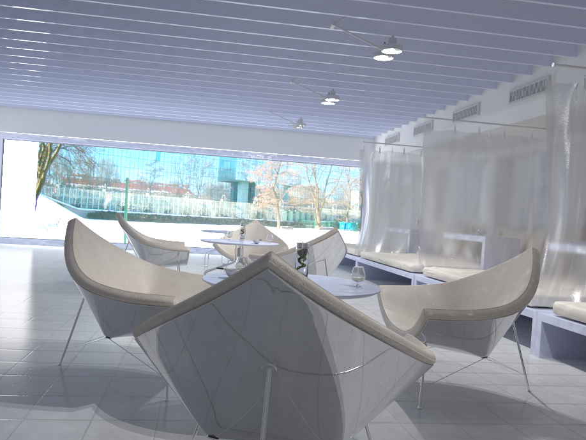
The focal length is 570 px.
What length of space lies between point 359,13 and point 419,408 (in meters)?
3.17

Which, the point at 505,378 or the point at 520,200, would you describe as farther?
the point at 520,200

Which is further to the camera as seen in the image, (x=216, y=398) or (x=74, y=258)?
(x=74, y=258)

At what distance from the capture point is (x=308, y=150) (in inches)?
430

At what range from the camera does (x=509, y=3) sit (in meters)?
4.36

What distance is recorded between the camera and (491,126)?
669cm

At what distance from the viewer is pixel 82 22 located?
5.17 meters

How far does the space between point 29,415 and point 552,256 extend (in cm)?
331

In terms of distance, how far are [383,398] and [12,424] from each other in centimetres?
144

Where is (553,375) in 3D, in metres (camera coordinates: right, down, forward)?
(1.54, 0.92, 3.36)

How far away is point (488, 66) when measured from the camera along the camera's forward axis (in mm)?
5840

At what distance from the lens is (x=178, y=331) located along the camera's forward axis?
55.1 inches

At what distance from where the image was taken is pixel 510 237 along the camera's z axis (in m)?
6.20

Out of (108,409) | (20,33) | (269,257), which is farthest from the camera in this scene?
(20,33)

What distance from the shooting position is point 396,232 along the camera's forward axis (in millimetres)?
8331

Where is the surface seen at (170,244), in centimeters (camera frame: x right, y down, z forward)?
(-136, 27, 625)

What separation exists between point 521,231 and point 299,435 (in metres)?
5.37

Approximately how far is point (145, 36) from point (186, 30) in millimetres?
537

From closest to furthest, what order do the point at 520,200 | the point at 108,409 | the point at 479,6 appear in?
the point at 108,409 < the point at 479,6 < the point at 520,200

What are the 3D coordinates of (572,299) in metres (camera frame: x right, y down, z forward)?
(1.90, 0.54, 3.89)

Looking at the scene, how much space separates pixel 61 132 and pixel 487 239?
301 inches

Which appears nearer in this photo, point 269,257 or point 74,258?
point 269,257

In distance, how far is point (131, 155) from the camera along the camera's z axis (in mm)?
12088
